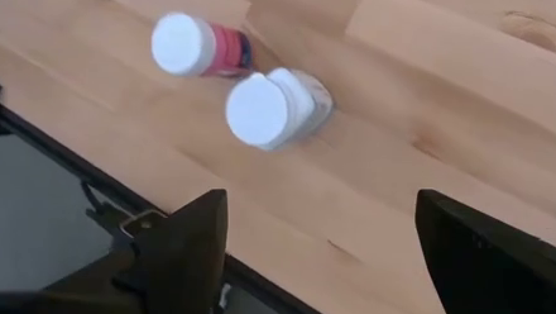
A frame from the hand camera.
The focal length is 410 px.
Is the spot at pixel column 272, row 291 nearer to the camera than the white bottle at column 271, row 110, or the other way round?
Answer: the white bottle at column 271, row 110
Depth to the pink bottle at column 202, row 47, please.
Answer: 25.2 cm
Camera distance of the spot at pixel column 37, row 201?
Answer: 158.7 cm
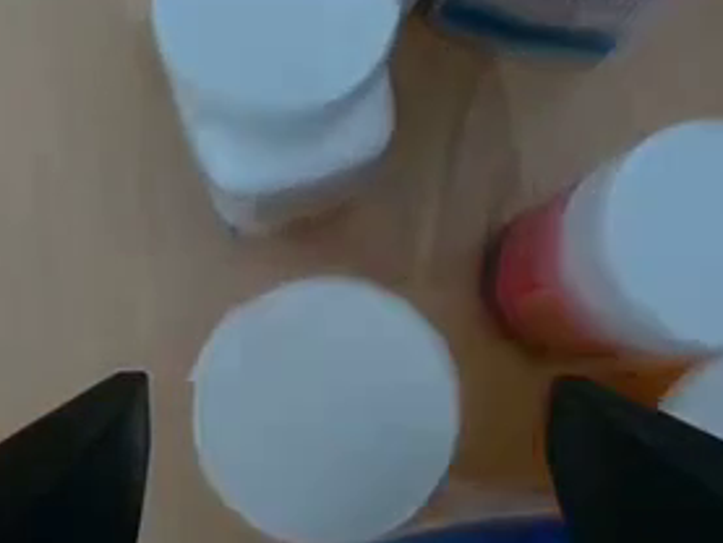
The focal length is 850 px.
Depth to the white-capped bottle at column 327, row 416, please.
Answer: 14.0 cm
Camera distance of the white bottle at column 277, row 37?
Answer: 13.1 cm
